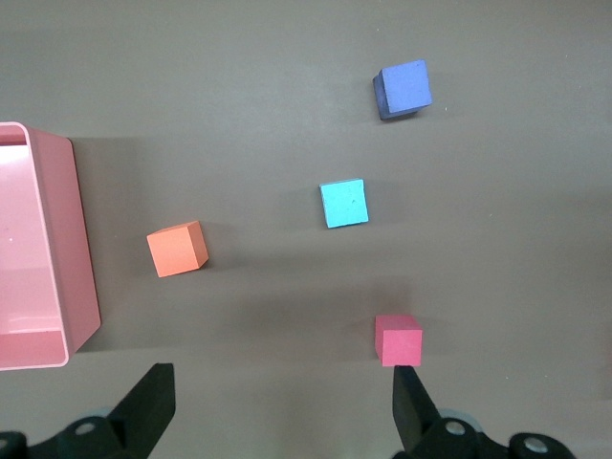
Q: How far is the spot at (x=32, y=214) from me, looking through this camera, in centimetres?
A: 56.3
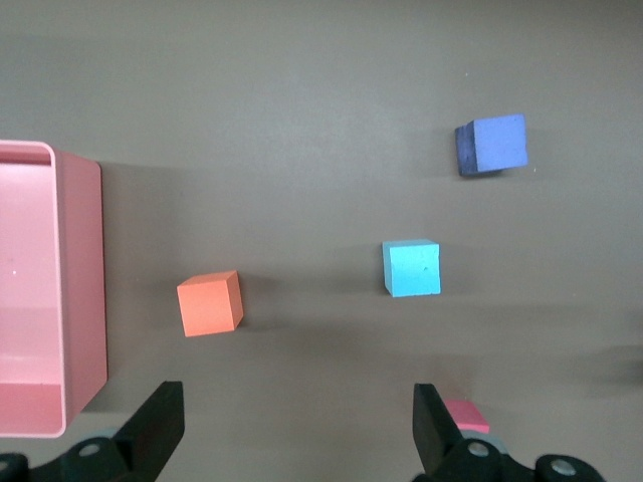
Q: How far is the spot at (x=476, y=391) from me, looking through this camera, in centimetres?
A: 53.9
